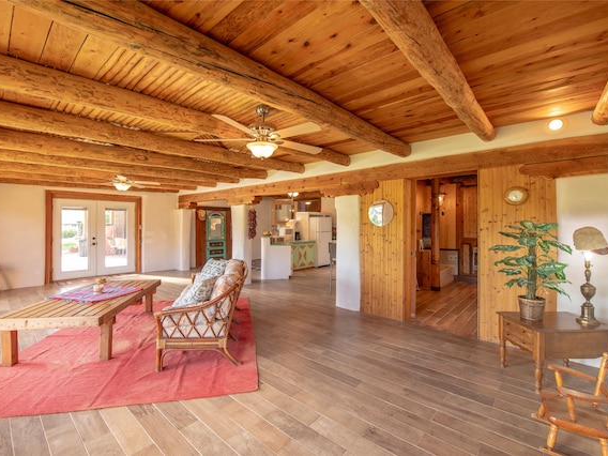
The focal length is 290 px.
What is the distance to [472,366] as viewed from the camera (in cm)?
307

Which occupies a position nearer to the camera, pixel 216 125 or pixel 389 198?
pixel 216 125

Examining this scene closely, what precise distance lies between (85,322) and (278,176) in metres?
4.31

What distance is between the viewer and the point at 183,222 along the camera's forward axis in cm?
922

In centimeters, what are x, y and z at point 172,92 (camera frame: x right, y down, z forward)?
(-122, -125, 263)

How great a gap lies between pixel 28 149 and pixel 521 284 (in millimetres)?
5882

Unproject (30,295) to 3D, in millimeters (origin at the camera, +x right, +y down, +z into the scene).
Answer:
(-5753, 1428, 5900)

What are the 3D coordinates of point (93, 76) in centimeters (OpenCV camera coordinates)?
(-174, -125, 233)

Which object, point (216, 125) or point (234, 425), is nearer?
point (234, 425)

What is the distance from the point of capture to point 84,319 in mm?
2883

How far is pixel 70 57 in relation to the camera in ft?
6.75

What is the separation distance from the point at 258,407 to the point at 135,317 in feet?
10.4

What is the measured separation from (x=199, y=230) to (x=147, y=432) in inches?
336

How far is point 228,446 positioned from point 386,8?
8.88 ft

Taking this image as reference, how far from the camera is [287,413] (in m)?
2.27

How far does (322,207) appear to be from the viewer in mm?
12194

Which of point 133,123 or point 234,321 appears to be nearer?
point 133,123

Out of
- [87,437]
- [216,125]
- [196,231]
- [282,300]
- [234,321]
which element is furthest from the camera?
[196,231]

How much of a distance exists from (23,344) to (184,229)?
596 cm

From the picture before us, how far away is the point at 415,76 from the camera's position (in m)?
2.38

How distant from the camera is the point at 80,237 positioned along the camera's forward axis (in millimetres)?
7713

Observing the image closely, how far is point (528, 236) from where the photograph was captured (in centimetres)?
282

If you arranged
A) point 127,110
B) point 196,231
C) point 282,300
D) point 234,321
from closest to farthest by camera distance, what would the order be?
point 127,110 → point 234,321 → point 282,300 → point 196,231
